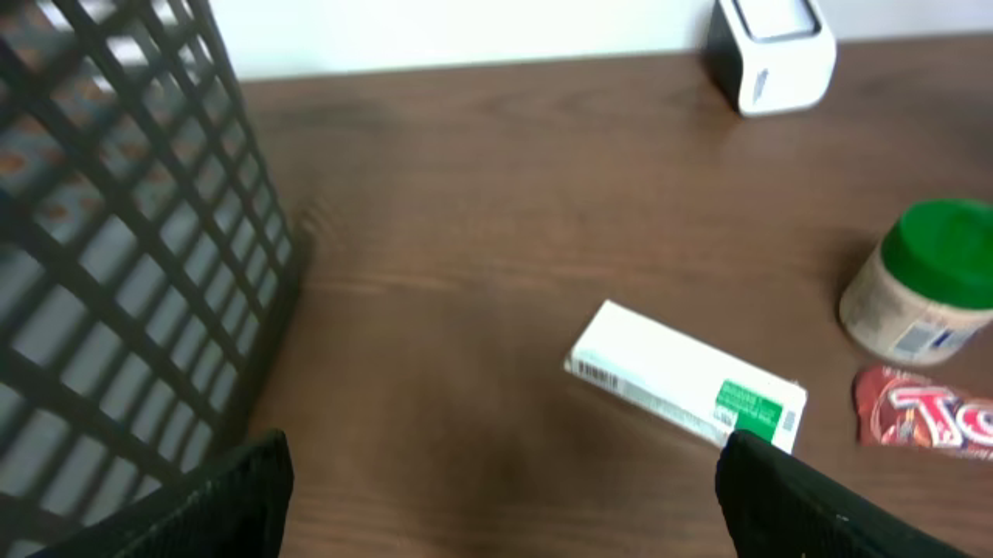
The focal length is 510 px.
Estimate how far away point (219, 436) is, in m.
0.282
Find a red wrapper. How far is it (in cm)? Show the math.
Pixel: (919, 413)
Opposite edges: (920, 446), (929, 380)
Size in the image = √((929 − 920)² + (446 − 380)²) = 67 px
Physical size ≈ 3.9 cm
Depth = focal length × physical size / size in the image = 510 × 3.9 / 67 = 29.7 cm
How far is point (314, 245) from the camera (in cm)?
42.3
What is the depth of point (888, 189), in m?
0.413
